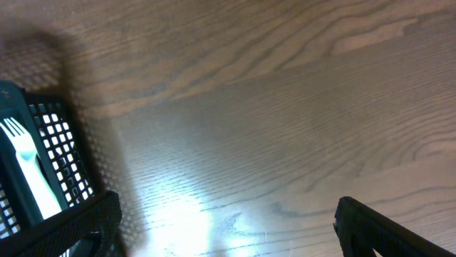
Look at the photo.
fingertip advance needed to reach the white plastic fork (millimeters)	178
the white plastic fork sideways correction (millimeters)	left 255
